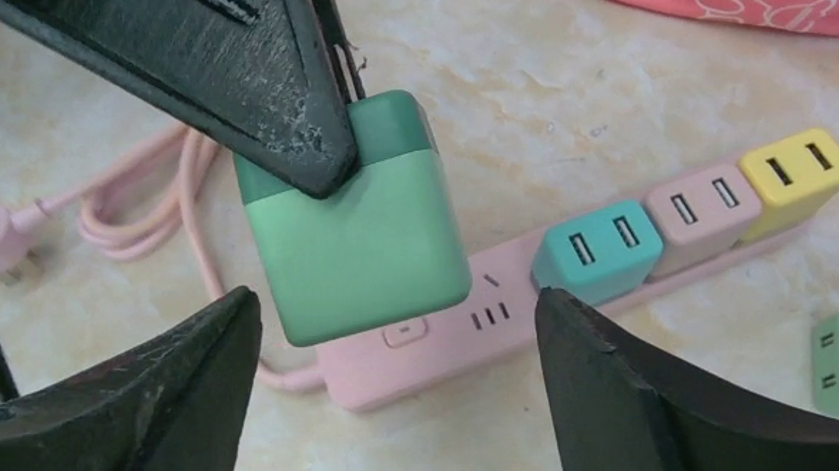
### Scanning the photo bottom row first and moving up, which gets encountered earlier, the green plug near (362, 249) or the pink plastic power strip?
the pink plastic power strip

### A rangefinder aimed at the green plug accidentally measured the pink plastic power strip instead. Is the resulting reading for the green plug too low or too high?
too high

